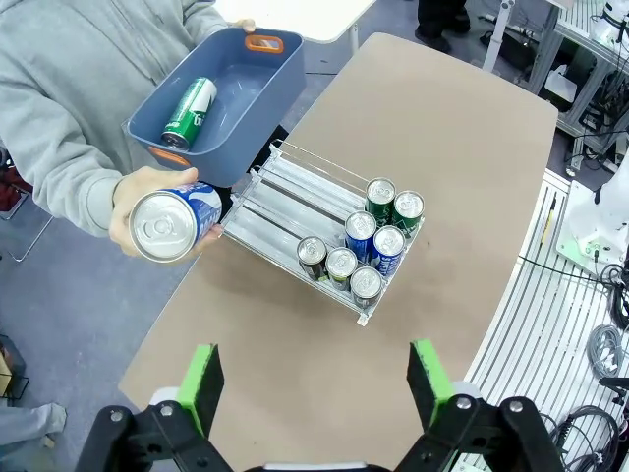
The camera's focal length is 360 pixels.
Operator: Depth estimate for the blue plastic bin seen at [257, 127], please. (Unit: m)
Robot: 0.534m, roughly.
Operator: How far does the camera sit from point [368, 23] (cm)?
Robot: 227.6cm from the camera.
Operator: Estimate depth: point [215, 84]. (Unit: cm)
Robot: I'd say 63.7cm.
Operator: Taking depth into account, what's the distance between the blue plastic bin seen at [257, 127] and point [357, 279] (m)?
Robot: It's about 0.289m.
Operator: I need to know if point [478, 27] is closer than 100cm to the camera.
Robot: No
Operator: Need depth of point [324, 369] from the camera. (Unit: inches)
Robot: The depth is 25.0in.
